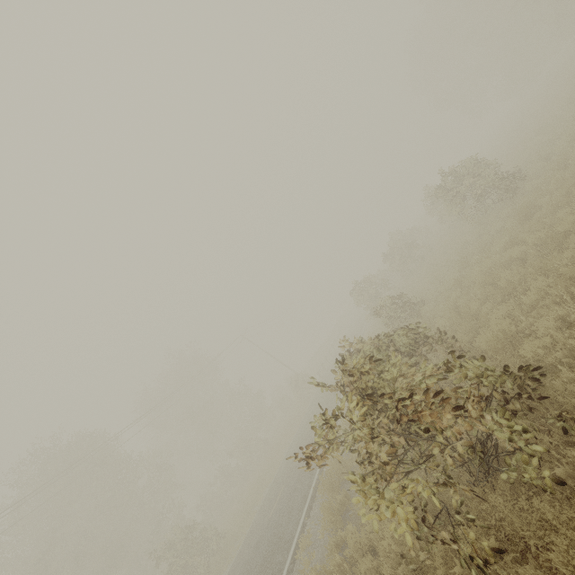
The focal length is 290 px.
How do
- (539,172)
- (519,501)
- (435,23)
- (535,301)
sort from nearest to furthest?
1. (519,501)
2. (535,301)
3. (539,172)
4. (435,23)

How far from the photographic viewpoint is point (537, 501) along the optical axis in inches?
131

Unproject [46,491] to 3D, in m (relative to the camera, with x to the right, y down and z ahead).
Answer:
(-18.91, 16.02, 22.53)

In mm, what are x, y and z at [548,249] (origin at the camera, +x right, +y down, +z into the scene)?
(7131, -1043, 7855)

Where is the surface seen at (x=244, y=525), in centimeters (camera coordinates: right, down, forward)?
(-263, 1463, 1770)

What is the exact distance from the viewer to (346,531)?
22.7 ft

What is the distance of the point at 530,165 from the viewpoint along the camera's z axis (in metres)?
13.6

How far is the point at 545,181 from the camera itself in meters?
11.3

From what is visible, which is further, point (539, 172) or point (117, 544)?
point (117, 544)

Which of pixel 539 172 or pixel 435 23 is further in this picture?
pixel 435 23

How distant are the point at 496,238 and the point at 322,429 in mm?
12077

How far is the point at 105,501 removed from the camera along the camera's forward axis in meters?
24.0

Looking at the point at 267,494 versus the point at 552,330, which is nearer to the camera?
the point at 552,330

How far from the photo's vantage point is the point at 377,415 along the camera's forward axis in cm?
522

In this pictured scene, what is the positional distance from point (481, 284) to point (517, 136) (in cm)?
2145

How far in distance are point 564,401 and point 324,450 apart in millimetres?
3608

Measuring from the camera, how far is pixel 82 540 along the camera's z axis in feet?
64.8

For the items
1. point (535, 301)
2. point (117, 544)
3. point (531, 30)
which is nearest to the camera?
point (535, 301)
